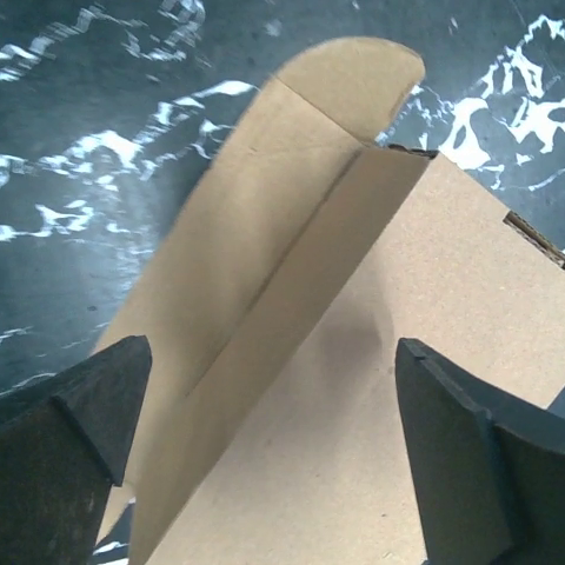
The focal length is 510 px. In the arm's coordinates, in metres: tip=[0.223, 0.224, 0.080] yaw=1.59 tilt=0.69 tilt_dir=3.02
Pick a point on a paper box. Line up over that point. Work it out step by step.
Paper box: pixel (281, 291)
Where the gripper would land: (258, 309)
Offset right in the image ~ 0.009 m
Offset up in the image ~ 0.008 m
Image right, in the arm's axes = (cos(yaw), sin(yaw)) = (cos(1.59), sin(1.59)) = (-0.019, 1.000)
Image up, in the arm's axes = (-sin(yaw), cos(yaw)) = (-1.000, -0.019)
Move = offset right * image right + offset up * image up = 0.009 * (-0.019, 1.000) + 0.008 * (-1.000, -0.019) = (-0.008, 0.009) m
New position = tip + move = (0.223, 0.224) + (-0.008, 0.009) = (0.215, 0.233) m
Distance to move = sqrt((-0.008)**2 + 0.009**2) = 0.012 m
Lined up already (within 0.02 m)? 0.012 < 0.02, so yes
